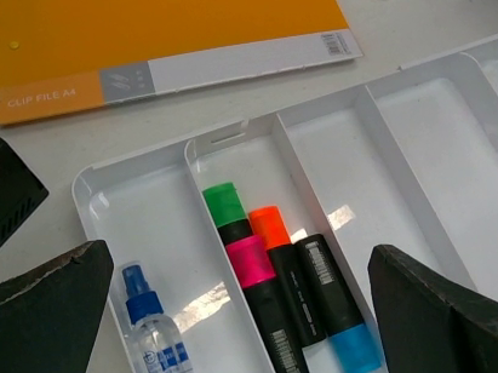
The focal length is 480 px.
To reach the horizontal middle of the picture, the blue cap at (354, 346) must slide left.
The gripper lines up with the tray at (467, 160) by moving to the right.
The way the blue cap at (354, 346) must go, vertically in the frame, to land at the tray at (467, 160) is up.
